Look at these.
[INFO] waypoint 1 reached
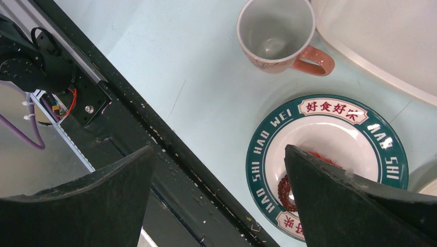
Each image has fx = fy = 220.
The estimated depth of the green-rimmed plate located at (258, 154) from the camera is 0.316 m.
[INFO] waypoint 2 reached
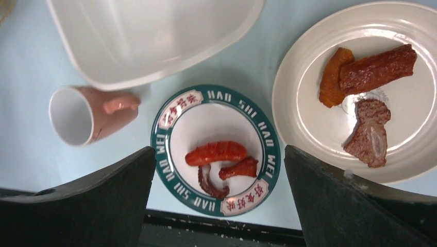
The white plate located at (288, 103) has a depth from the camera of 0.277 m.
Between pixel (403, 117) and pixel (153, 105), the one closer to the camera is pixel (403, 117).
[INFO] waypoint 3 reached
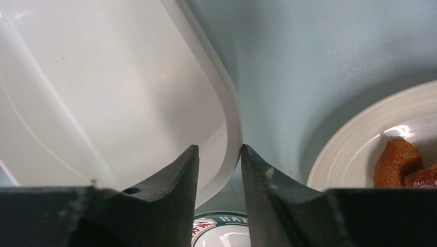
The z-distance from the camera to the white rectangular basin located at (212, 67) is 0.192 m.
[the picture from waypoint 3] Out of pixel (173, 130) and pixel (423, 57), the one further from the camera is pixel (173, 130).
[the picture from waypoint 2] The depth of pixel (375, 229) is 0.063 m.
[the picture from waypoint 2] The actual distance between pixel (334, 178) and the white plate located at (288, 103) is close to 0.198 m.
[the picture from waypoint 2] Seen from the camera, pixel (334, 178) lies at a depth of 0.089 m.
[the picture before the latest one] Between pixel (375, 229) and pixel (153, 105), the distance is 0.342 m.
